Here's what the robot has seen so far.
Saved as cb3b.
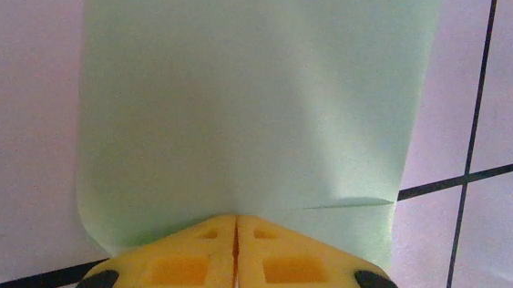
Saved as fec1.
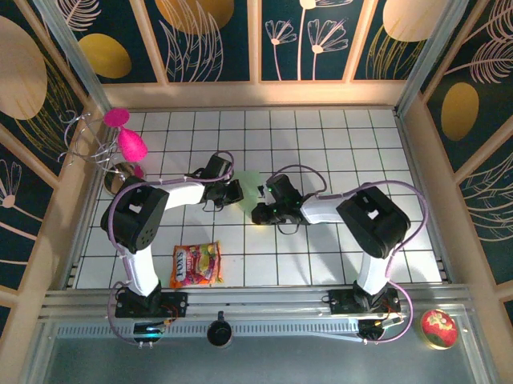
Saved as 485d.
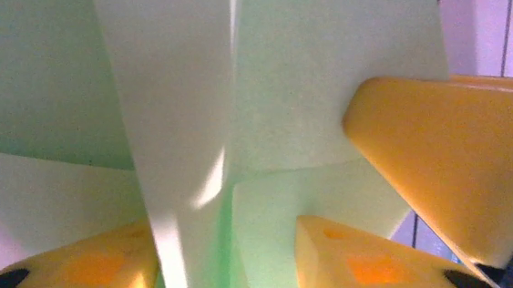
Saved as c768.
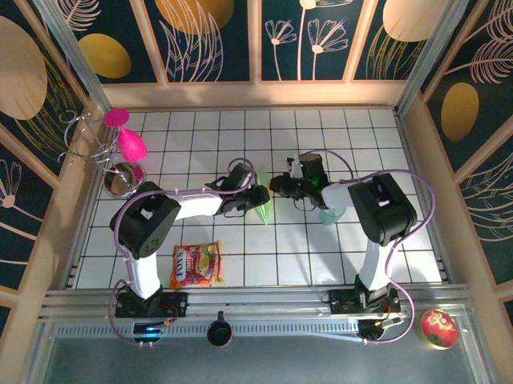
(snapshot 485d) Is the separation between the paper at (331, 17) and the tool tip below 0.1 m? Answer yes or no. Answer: Yes
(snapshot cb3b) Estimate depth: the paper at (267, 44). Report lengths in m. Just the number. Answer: 0.090
